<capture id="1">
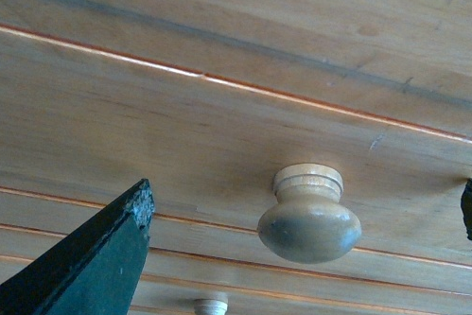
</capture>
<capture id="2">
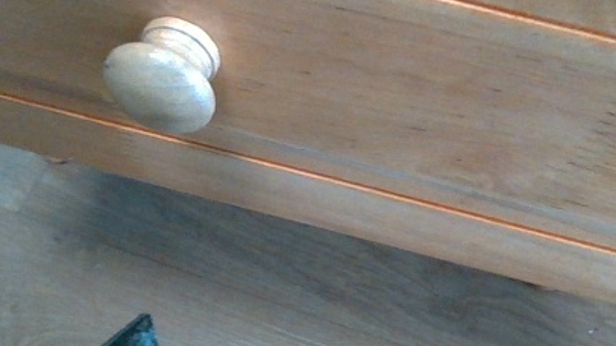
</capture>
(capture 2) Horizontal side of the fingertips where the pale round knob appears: left
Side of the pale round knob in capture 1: right.
